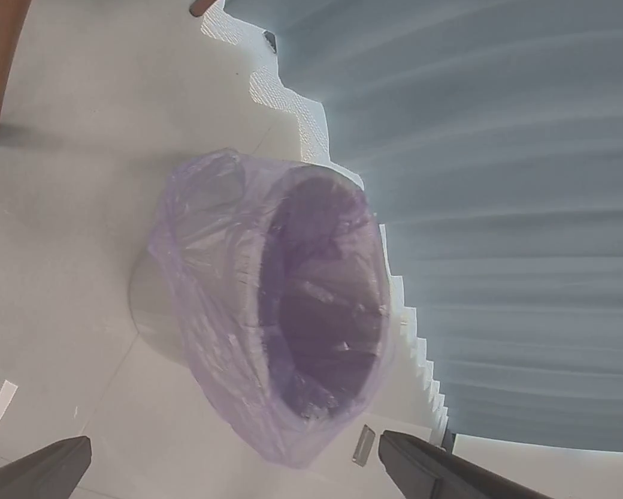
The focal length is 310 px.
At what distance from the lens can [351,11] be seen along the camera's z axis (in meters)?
0.528

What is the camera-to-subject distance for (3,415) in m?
0.205

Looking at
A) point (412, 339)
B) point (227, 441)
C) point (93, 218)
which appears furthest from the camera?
point (412, 339)

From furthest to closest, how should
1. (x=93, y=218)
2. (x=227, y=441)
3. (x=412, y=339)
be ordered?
(x=412, y=339), (x=227, y=441), (x=93, y=218)

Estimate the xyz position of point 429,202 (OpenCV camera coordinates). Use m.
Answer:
(0.302, -0.121, 0.805)

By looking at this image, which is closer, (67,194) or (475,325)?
(67,194)

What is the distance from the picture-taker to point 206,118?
1.580 ft

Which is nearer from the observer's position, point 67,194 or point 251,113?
point 67,194

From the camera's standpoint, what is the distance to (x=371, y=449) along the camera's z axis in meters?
0.936

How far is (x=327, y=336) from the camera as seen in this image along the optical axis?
39.6cm

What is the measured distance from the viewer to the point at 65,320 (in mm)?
275

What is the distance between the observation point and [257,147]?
57.7 centimetres

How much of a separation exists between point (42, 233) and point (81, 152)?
113 mm

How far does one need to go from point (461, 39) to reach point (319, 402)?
59.3 cm

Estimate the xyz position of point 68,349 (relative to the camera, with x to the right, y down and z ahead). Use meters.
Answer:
(-0.276, 0.113, 0.275)

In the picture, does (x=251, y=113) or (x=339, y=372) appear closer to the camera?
(x=339, y=372)

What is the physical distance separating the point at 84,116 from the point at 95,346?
11.59 inches

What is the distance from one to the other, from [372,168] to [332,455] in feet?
2.406

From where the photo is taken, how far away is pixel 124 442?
32.9 centimetres

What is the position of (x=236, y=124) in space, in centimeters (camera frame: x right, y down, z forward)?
(-12.5, -22.8, 53.8)

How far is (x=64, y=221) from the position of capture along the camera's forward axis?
0.284 meters

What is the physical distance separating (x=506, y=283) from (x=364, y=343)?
2.280 feet

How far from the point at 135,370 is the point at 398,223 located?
74.2 cm
